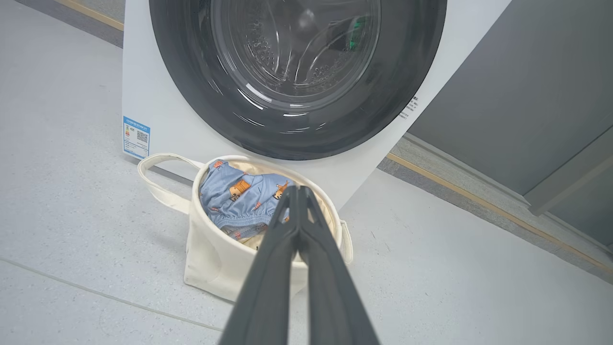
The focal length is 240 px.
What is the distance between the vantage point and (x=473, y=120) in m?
1.544

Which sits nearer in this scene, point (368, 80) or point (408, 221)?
point (368, 80)

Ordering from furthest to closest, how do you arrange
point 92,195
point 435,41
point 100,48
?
point 100,48 > point 92,195 > point 435,41

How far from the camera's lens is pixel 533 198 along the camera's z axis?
70.89 inches

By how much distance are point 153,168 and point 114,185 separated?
10.0 cm

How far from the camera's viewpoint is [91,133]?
65.7 centimetres

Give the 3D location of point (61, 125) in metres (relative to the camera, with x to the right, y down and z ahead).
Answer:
(-0.697, -0.119, 0.628)

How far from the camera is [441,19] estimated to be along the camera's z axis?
367mm

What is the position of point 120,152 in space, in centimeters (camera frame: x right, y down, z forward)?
(-53.5, -4.3, 65.6)

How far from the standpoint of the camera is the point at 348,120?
1.577 ft

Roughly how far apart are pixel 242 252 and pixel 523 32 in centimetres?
179.2

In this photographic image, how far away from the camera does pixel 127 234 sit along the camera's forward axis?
50.4 cm

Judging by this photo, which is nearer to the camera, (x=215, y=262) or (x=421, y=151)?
(x=215, y=262)

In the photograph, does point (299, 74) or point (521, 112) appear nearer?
point (299, 74)

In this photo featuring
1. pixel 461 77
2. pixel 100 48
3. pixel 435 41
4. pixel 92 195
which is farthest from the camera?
pixel 461 77

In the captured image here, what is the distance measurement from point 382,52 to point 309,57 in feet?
0.467

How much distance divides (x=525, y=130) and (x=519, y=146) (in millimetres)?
133

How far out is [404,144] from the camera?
1.491 metres

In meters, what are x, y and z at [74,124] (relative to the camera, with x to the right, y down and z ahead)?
(-0.681, -0.125, 0.653)

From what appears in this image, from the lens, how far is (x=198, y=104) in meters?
0.482

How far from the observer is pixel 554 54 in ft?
4.143

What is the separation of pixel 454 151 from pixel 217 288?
1.802m

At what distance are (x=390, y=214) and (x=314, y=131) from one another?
724 millimetres
